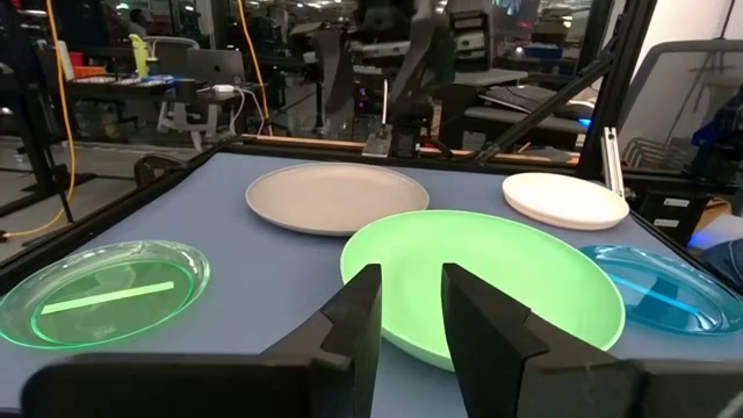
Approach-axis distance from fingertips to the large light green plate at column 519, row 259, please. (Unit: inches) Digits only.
11.5
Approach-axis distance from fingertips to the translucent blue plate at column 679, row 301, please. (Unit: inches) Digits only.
9.3
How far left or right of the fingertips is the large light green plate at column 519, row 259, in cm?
right by 15.6
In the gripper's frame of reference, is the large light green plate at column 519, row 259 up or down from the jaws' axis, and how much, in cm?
down by 14.1
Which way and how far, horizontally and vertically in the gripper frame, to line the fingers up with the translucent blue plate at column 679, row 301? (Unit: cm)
right by 30.6 / down by 16.2
